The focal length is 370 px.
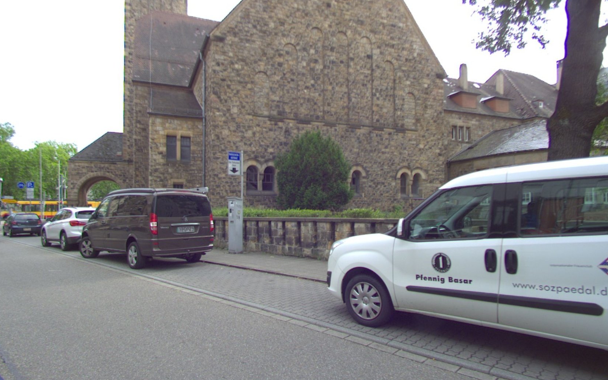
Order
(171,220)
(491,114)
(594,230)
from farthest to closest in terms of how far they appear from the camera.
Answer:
(491,114), (171,220), (594,230)

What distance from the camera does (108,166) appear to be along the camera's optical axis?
39.7 metres

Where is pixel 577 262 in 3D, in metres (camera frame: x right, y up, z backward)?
(2.22, -0.57, -3.10)

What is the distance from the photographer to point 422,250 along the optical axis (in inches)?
157

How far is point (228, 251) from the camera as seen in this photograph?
480 inches

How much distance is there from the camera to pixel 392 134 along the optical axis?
80.9ft

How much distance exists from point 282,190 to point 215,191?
3.61m

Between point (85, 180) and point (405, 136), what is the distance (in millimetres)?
33651

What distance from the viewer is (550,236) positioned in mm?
3225

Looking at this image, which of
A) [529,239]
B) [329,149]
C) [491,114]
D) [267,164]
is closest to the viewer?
[529,239]

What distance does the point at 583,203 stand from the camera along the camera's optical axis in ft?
10.5

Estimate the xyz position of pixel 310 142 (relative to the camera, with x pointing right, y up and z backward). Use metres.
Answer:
(0.30, 2.53, -20.13)

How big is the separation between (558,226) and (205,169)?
20.0 metres

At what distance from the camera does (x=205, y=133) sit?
21655 mm

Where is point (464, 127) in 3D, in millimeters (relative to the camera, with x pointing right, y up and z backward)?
(12837, 4913, -30411)

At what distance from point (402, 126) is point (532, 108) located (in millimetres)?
15428

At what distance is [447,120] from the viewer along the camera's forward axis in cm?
2966

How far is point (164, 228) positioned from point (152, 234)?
30cm

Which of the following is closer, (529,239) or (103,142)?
(529,239)

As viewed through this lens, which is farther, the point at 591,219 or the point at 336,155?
the point at 336,155

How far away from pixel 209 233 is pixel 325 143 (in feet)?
38.2

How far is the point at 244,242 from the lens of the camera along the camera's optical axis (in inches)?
467

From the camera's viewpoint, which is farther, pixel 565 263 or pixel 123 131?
pixel 123 131
